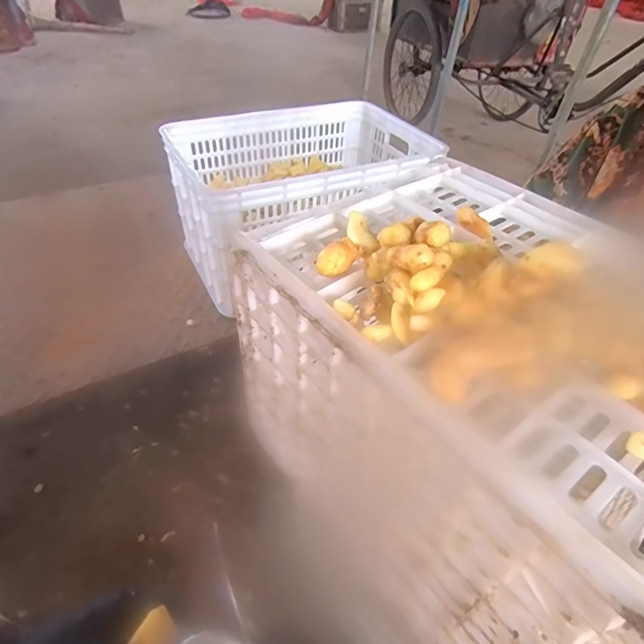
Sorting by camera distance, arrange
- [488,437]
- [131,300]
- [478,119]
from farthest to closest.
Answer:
[478,119], [131,300], [488,437]

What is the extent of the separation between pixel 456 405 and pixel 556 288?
10.7 cm

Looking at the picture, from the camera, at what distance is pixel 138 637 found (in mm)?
265

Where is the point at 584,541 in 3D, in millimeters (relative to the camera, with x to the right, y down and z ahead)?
(131, 110, 213)

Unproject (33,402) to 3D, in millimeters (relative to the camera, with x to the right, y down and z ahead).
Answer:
(-482, 135, 708)

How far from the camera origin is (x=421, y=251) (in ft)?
0.994

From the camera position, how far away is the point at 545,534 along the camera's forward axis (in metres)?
0.223

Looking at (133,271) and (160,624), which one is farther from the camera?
(133,271)

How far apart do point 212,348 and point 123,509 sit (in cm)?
34.0

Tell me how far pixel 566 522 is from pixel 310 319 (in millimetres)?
198

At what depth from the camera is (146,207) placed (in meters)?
1.193

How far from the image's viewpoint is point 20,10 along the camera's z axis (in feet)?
6.455

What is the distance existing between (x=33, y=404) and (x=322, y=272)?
634 millimetres

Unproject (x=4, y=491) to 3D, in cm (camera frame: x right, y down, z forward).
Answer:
(-61.7, 33.0, 82.5)

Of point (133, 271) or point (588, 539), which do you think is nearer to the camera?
point (588, 539)

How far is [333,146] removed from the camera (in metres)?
1.101

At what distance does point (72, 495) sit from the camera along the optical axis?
0.821 m

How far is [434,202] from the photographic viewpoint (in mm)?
446

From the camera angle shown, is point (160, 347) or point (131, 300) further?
point (131, 300)

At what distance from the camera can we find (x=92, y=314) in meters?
0.866

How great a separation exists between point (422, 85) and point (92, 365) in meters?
2.100

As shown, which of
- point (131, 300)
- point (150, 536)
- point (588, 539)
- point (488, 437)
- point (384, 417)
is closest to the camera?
point (588, 539)

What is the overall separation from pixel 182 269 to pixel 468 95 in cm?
205.0
